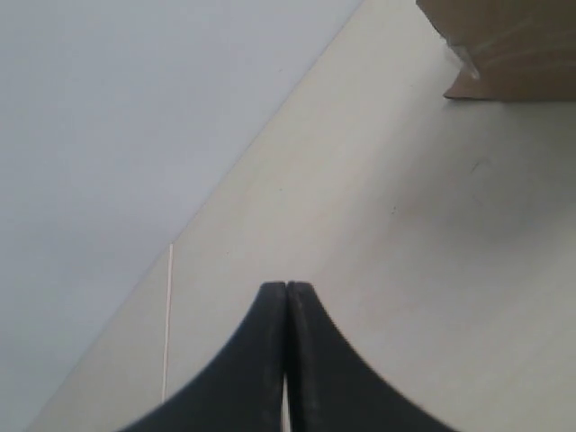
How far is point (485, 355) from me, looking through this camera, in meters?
About 0.245 meters from the camera.

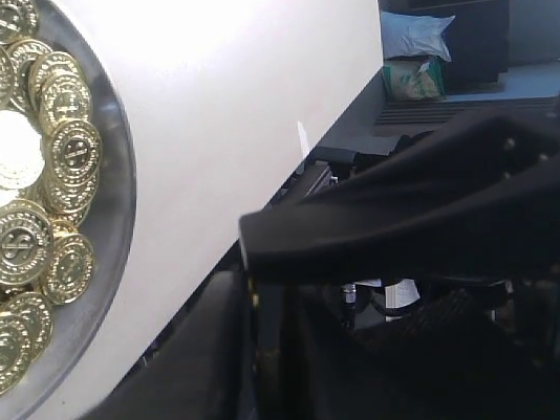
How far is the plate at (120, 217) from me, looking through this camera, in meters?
About 0.291 meters from the camera.

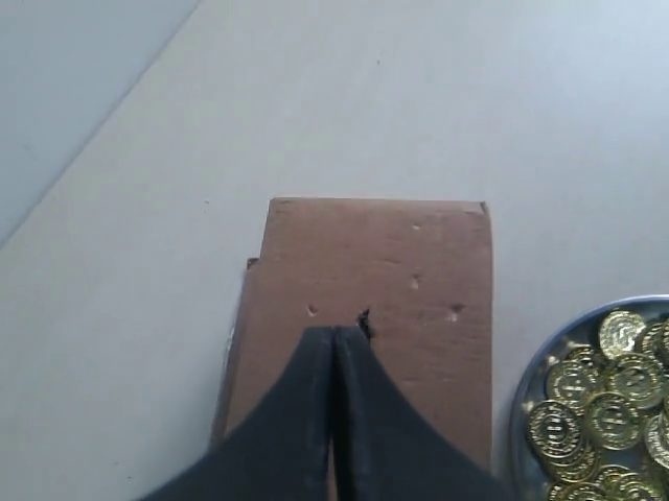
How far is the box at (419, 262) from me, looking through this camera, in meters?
About 0.293 meters from the camera.

